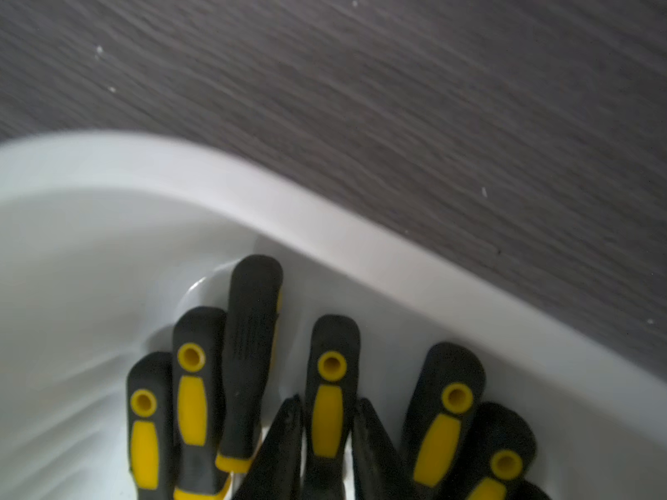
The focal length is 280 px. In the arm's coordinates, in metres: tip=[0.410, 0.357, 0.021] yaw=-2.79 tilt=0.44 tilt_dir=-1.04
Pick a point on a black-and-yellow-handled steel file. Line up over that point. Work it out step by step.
Black-and-yellow-handled steel file: pixel (202, 483)
Going straight down, the gripper lands at: (332, 412)
Offset right in the image ≈ -0.041 m
Offset up in the image ≈ -0.019 m
Image right, in the arm's axes = (cos(yaw), sin(yaw)) = (cos(-2.79), sin(-2.79)) = (-0.939, -0.344)
Image up, in the arm's axes = (-sin(yaw), cos(yaw)) = (0.344, -0.939)
Move = offset right * image right + offset up * image up = -0.041 * (-0.939, -0.344) + (-0.019) * (0.344, -0.939) = (0.032, 0.032) m
New position = tip + move = (0.410, 0.357) + (0.032, 0.032) = (0.442, 0.389) m
Distance to move = sqrt(0.032^2 + 0.032^2) = 0.045 m
Lined up before the move (within 0.02 m)? 0.045 >= 0.02, so no
